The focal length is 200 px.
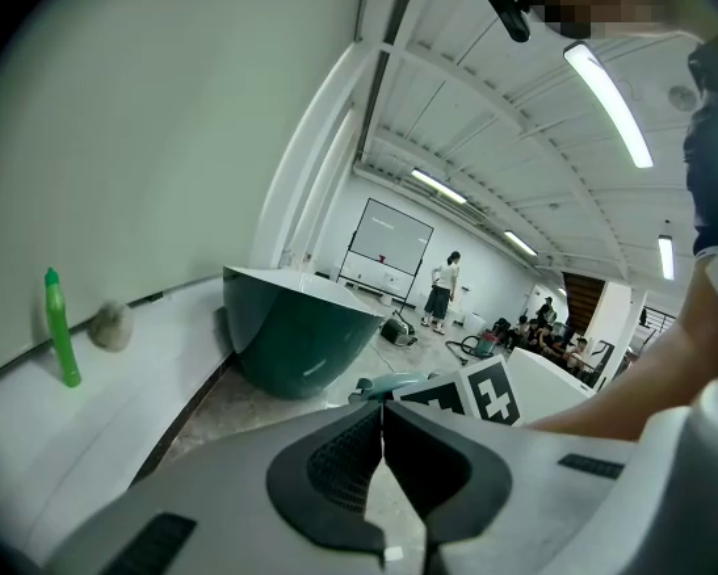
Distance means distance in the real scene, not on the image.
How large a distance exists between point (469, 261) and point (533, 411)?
12.822ft

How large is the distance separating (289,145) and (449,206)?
3912 millimetres

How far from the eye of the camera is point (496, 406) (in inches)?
4.67

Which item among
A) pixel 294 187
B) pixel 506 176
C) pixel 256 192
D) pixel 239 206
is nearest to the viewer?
pixel 239 206

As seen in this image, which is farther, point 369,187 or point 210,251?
point 369,187

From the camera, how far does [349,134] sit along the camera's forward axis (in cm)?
227.6

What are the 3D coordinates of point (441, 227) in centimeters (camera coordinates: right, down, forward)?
(192.6, -144.8, 440.8)

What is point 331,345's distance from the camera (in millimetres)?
681

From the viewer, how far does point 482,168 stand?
2688 millimetres

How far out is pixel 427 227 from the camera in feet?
10.652

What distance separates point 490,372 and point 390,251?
3.272 meters

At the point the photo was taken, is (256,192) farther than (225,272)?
Yes

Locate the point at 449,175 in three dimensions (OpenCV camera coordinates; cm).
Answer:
(154.3, -201.8, 308.8)

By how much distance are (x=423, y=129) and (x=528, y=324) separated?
16.536ft

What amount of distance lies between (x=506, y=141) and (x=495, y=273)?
359.5 centimetres

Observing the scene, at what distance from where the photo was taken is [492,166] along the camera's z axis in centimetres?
247.2

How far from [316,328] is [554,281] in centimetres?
707.8

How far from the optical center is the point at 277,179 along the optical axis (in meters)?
1.308

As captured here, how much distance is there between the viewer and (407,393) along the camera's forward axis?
15.0 cm

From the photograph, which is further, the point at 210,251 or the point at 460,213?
the point at 460,213

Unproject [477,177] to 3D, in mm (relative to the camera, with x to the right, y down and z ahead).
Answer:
(2060, -2026, 3013)

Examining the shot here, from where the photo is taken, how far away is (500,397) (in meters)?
0.124

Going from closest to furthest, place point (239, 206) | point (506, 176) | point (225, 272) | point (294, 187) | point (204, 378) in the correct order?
point (225, 272)
point (204, 378)
point (239, 206)
point (294, 187)
point (506, 176)
